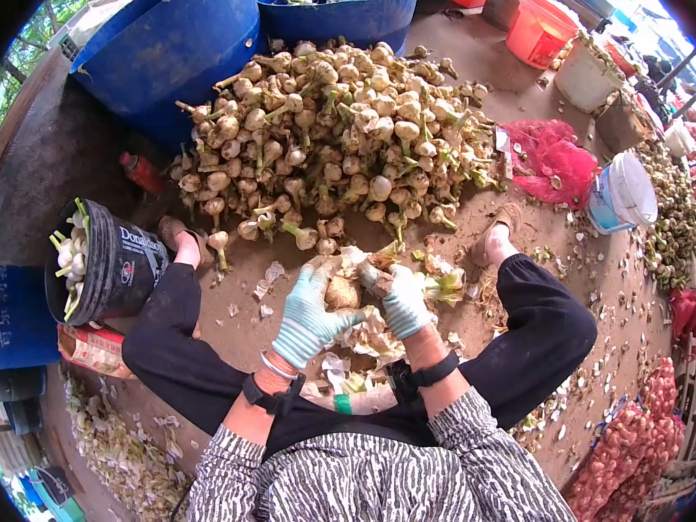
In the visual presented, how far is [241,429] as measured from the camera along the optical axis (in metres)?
0.261

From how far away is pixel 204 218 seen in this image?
709 millimetres

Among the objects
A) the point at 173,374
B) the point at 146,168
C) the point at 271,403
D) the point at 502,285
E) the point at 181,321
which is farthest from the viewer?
the point at 146,168

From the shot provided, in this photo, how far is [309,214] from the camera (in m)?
0.700

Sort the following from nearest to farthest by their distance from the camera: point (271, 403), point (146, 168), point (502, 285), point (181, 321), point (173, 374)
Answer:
point (271, 403), point (173, 374), point (181, 321), point (502, 285), point (146, 168)

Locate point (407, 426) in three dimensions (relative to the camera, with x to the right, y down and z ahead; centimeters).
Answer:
(9.1, 25.4, 34.8)

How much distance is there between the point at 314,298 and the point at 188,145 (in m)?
0.677

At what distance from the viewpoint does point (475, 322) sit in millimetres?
656

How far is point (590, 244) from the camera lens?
2.186ft

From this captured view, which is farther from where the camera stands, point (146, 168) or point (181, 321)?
point (146, 168)

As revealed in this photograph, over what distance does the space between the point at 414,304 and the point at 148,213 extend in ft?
2.895

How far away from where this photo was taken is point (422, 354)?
32.8 centimetres

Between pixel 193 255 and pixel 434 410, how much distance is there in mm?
635

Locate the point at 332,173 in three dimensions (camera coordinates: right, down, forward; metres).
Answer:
(-0.038, -0.213, 0.622)

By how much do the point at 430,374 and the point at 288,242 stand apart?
50.7cm

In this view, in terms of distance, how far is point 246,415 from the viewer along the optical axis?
0.888ft

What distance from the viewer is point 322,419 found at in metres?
0.380

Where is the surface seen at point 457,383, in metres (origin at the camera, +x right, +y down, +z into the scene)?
(0.146, 0.161, 0.308)

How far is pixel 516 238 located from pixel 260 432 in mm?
772

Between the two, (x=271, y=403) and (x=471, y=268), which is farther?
(x=471, y=268)

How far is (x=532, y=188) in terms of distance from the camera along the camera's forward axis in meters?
0.683

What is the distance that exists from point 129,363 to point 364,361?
530 millimetres
